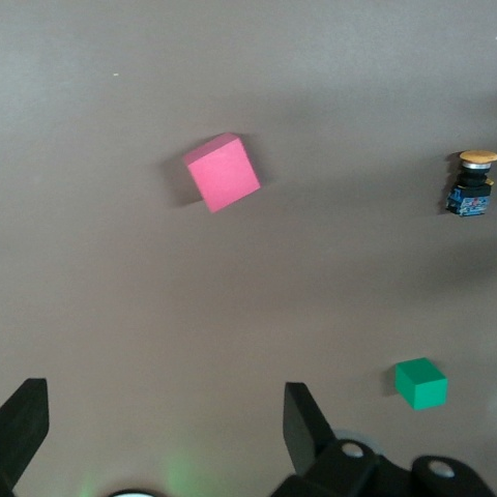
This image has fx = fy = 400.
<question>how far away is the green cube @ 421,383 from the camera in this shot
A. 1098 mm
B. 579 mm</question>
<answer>B</answer>
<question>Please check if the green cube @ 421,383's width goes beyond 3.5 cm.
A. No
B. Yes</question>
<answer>B</answer>
